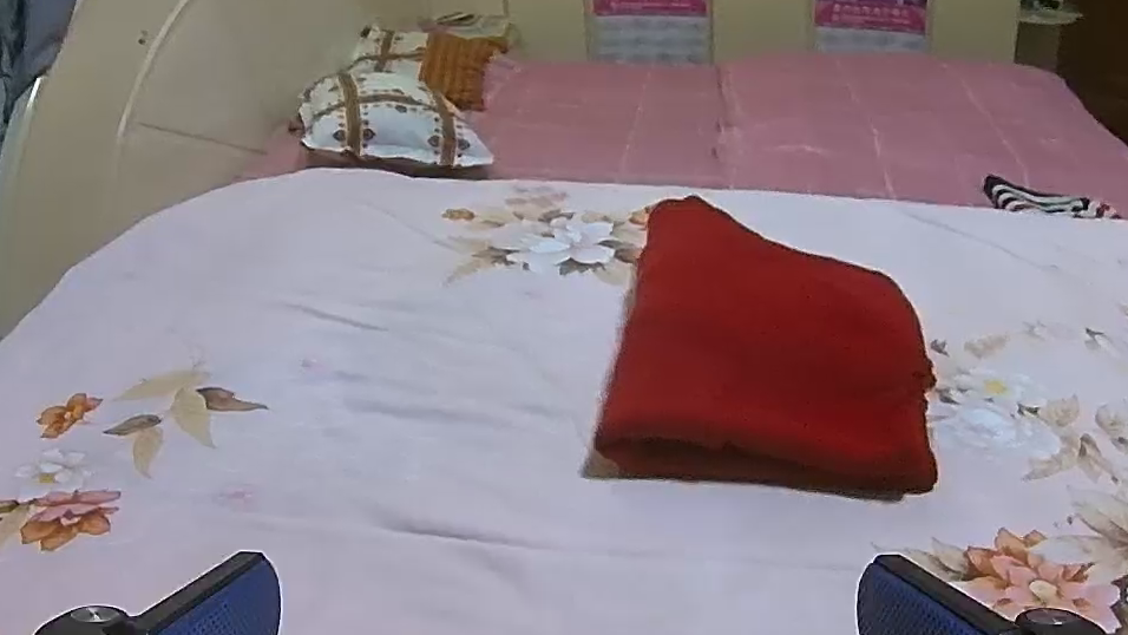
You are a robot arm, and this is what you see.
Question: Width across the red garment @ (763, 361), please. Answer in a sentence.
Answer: For the red garment @ (763, 361), the width is 21.4 cm.

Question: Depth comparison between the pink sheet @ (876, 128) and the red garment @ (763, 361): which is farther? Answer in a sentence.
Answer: From the camera's viewpoint, the farther of the pink sheet @ (876, 128) and the red garment @ (763, 361) is the pink sheet.

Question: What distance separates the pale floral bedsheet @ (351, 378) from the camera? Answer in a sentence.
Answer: From the lens, the pale floral bedsheet is about 64.1 cm away.

